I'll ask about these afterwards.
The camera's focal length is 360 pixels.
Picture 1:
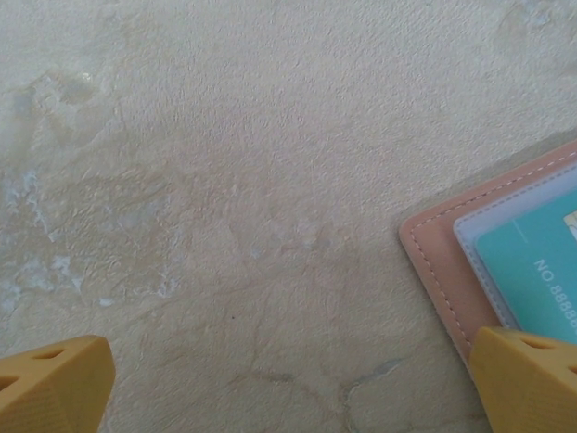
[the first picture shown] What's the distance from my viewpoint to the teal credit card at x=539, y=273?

95 mm

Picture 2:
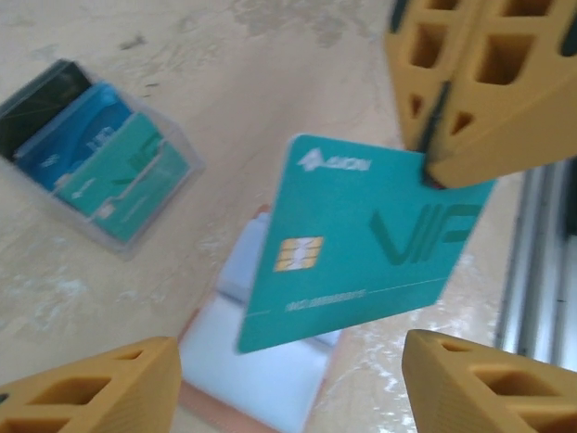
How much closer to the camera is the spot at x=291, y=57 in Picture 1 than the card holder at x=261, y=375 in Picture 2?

119 mm

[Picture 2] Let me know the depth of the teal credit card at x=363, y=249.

93 mm

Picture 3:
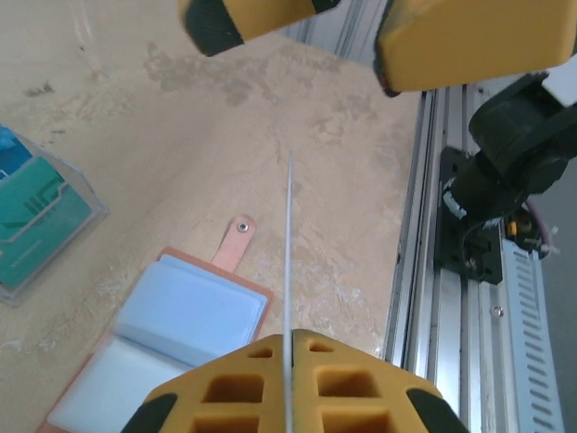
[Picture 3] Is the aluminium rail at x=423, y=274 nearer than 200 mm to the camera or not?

No

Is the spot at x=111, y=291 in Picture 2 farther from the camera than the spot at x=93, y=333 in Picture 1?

Yes

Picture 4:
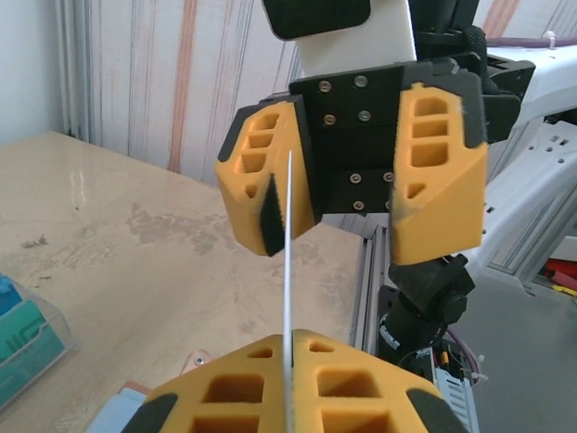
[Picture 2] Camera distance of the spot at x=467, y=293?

284 mm

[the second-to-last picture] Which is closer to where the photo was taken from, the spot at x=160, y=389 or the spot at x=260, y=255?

The spot at x=160, y=389

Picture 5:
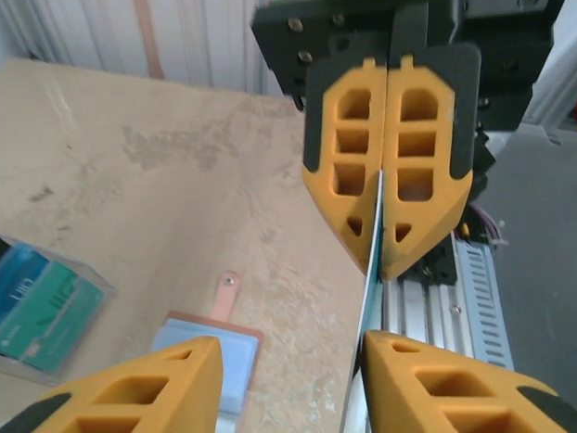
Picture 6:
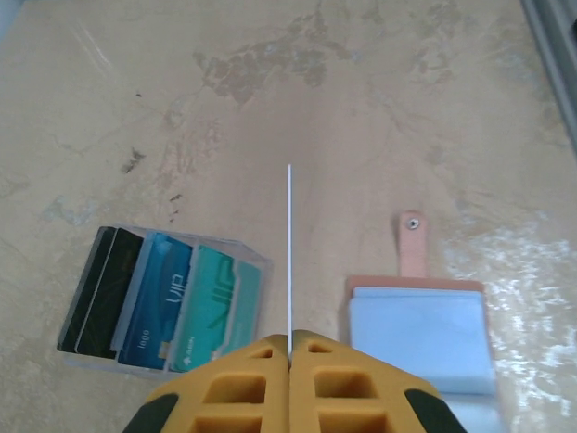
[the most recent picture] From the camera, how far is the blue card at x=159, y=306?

256 mm

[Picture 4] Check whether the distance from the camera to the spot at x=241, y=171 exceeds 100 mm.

Yes

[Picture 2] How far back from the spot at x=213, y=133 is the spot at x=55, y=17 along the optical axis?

72 mm

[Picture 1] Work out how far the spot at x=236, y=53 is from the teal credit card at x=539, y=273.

112 mm

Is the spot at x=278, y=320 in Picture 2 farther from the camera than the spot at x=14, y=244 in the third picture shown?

No

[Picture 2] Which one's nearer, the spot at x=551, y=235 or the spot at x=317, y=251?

The spot at x=317, y=251

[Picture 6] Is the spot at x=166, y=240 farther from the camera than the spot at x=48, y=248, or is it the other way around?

The spot at x=48, y=248

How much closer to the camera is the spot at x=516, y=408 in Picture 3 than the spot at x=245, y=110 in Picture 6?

102 mm

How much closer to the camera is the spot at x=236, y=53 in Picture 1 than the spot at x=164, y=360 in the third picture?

134 mm

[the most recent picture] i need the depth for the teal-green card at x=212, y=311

265 mm

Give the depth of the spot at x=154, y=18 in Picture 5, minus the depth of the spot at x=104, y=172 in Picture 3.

313 mm

